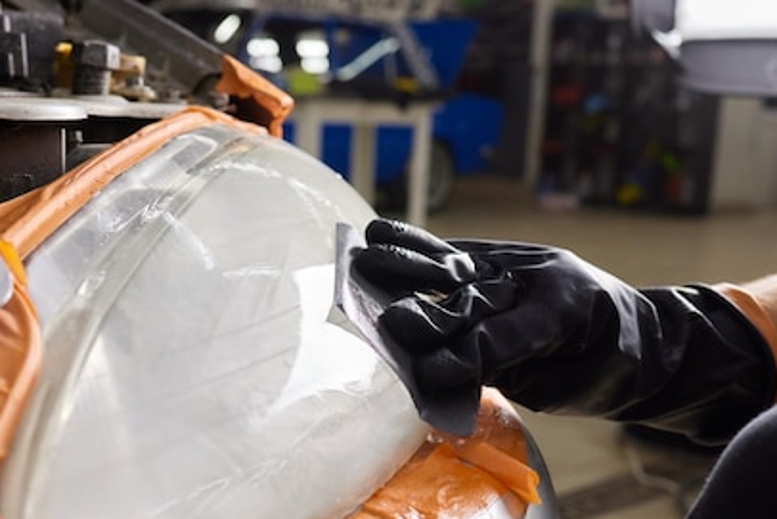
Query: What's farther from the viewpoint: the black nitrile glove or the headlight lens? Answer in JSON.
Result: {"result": "black nitrile glove"}
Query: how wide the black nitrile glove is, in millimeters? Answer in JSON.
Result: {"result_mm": 102}
